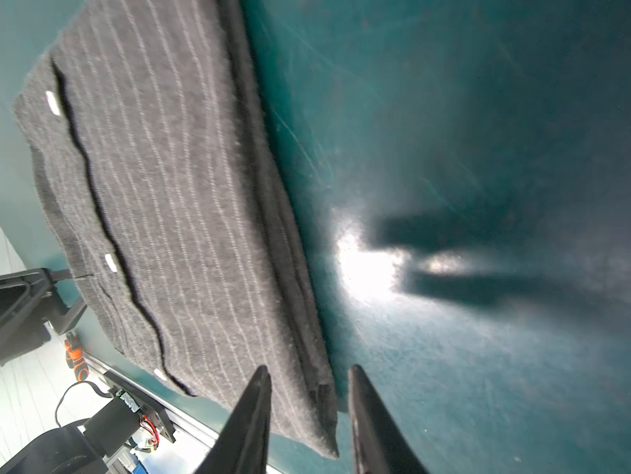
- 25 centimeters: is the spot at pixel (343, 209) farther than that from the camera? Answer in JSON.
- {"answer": false}
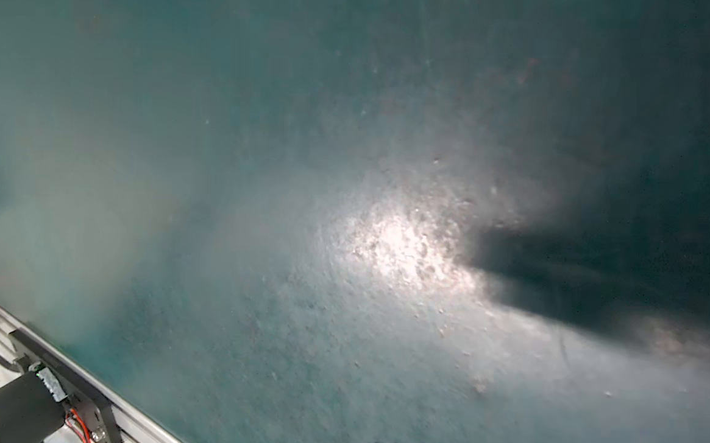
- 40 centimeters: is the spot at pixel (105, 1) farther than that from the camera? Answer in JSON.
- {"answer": false}
